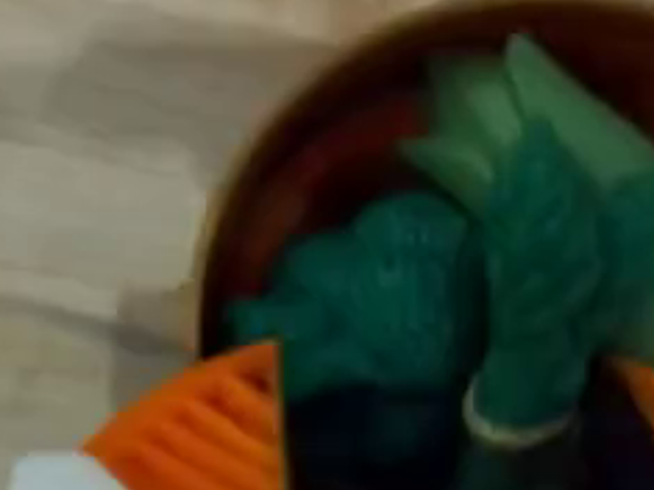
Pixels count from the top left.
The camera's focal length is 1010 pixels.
range to the point at (x=148, y=123) ... 29.8 centimetres.
range to the point at (x=338, y=20) ... 30.4 centimetres.
range to the point at (x=449, y=249) ... 21.1 centimetres.
